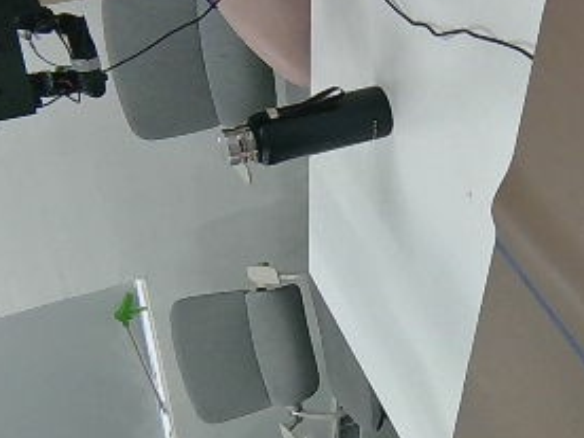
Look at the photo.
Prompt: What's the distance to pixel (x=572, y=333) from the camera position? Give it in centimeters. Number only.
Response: 80

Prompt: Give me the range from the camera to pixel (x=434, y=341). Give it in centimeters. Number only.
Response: 139

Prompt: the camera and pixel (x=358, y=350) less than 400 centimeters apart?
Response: yes

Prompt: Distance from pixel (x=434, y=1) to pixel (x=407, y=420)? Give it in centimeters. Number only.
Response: 75

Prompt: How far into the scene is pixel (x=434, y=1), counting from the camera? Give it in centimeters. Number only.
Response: 112

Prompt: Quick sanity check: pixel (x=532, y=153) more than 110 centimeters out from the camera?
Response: no

